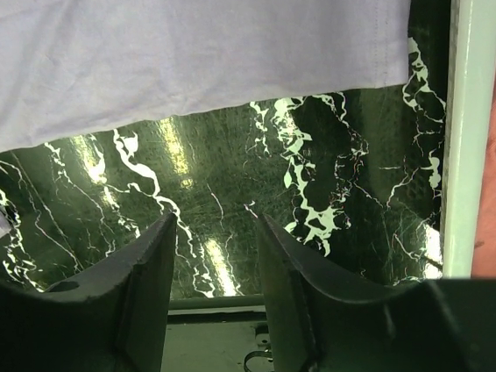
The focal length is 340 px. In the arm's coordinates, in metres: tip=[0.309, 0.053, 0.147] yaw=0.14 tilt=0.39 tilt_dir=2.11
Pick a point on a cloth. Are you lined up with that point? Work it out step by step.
Cloth: at (53, 50)
Where the gripper would land: (245, 114)
Error right in the picture ≈ -0.148 m
Error up in the picture ≈ 0.048 m
Picture right, in the arm's axes = (cos(yaw), sin(yaw)) = (cos(0.14), sin(0.14)) = (0.990, 0.140)
Picture up, in the arm's axes = (-sin(yaw), cos(yaw)) = (-0.140, 0.990)
Move = error right × picture right + error up × picture up = -0.148 × (0.990, 0.140) + 0.048 × (-0.140, 0.990) = (-0.153, 0.027) m
Target = tip + move = (0.309, 0.053) + (-0.153, 0.027) = (0.156, 0.080) m
Length of the move = √((-0.153)² + 0.027²) = 0.155 m
Lined up (within 0.02 m)? 0.155 ≥ 0.02, so no
